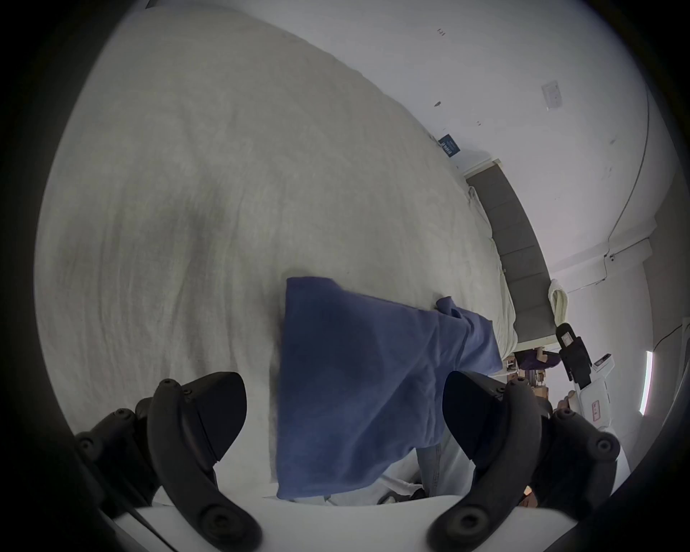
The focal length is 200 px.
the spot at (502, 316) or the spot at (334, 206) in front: The spot at (334, 206)
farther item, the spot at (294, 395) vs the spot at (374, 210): The spot at (374, 210)
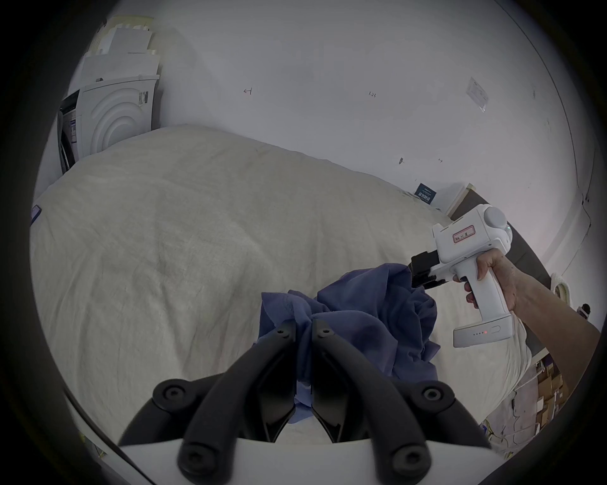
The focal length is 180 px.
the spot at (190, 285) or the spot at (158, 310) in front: The spot at (158, 310)
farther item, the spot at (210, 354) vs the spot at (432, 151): The spot at (432, 151)
